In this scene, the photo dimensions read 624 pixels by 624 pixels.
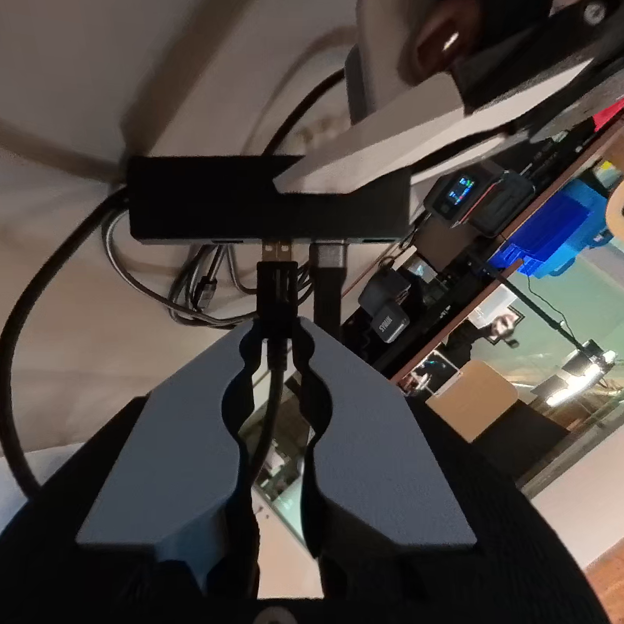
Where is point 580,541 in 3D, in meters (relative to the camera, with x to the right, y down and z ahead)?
(2.252, 1.951, 3.409)

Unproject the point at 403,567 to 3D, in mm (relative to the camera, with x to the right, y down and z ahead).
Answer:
(14, 39, 59)

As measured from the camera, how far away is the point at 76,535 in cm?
5.9

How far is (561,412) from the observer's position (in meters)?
3.804

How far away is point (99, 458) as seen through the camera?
73mm

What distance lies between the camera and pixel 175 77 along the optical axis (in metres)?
0.151

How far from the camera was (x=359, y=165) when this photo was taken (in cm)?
14.7

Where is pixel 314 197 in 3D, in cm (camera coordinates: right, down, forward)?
(0.0, -4.2, 15.8)

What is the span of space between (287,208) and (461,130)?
64 mm

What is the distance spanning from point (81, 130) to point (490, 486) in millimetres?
157

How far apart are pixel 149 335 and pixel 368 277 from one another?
1.362 ft

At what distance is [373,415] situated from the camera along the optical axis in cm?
8.9

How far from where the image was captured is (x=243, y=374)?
10.2cm

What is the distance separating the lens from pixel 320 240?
158mm

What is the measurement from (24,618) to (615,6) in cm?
19.2

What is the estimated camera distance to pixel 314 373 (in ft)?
0.336
